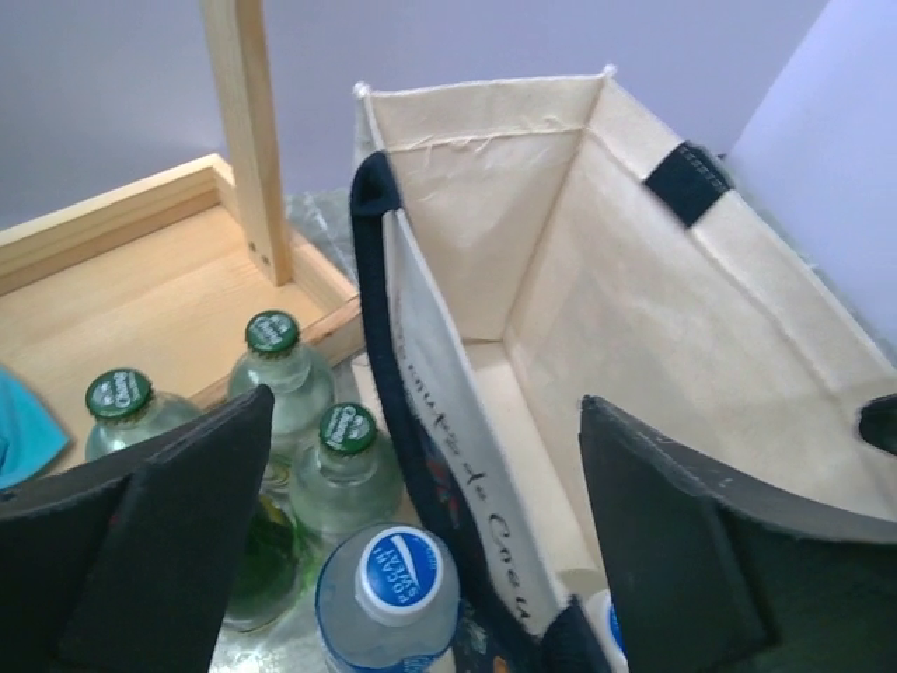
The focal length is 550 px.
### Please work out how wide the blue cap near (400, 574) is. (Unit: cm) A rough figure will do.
3 centimetres

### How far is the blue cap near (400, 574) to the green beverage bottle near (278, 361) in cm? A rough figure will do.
14 centimetres

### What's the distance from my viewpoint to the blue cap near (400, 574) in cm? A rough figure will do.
19 centimetres

